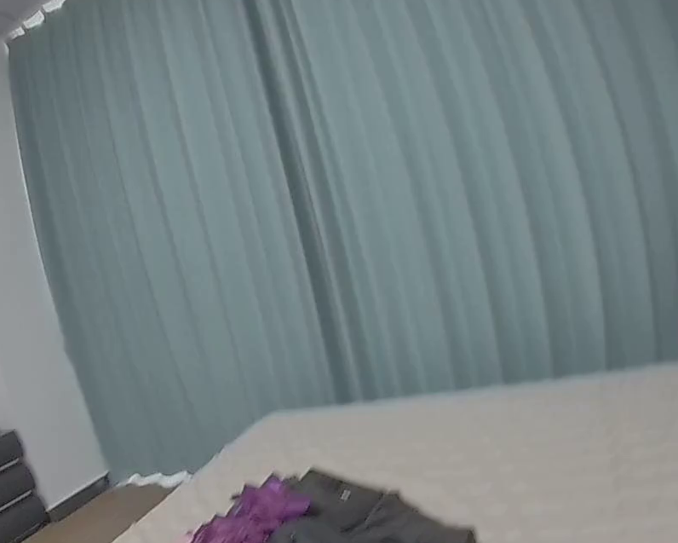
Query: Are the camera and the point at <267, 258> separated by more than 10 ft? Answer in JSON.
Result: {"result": false}
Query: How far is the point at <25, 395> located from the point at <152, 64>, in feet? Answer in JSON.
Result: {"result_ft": 5.8}
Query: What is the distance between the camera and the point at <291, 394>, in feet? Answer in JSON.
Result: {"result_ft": 6.1}
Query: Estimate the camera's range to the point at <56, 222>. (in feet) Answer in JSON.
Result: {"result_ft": 7.2}
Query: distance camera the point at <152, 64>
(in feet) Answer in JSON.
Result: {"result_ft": 6.6}
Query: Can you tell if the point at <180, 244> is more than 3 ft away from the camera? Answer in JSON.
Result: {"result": true}
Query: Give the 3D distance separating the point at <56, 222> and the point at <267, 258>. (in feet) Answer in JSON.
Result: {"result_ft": 4.3}
